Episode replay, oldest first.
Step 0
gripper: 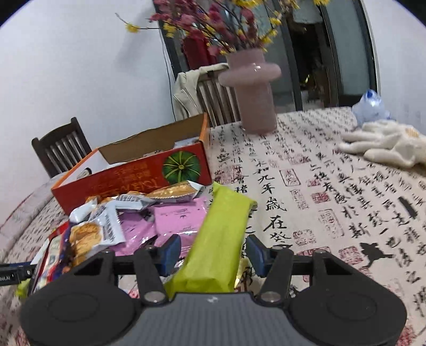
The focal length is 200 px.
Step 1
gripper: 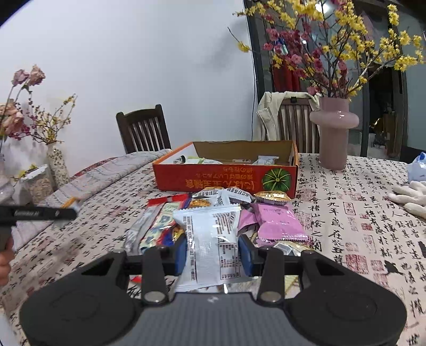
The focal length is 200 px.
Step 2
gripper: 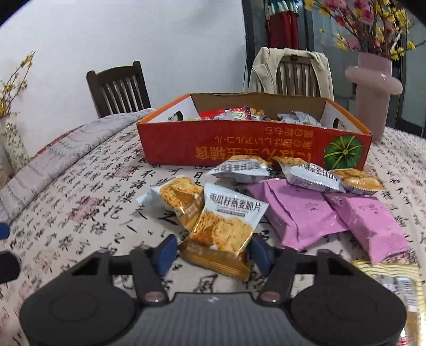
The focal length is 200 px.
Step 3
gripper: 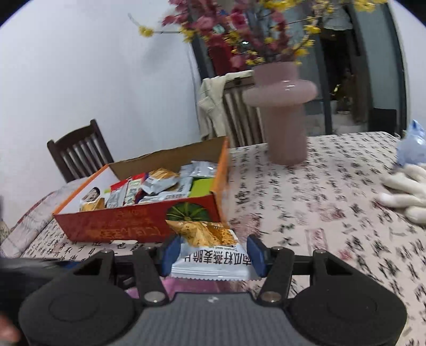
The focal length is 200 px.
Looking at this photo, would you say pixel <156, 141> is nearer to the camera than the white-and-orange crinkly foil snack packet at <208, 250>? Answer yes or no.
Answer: No
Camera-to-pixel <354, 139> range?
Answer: 15.5 inches
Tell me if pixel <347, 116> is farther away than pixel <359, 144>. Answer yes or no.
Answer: Yes
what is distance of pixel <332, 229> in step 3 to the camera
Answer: 7.8 inches
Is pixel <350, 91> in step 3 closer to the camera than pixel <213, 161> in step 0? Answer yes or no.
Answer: No
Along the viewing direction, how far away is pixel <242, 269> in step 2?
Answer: 4.8 inches
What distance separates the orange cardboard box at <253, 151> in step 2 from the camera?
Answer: 9.1 inches
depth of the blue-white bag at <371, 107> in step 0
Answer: 10.4 inches
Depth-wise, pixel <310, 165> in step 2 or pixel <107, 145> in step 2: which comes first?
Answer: Pixel <310, 165> in step 2
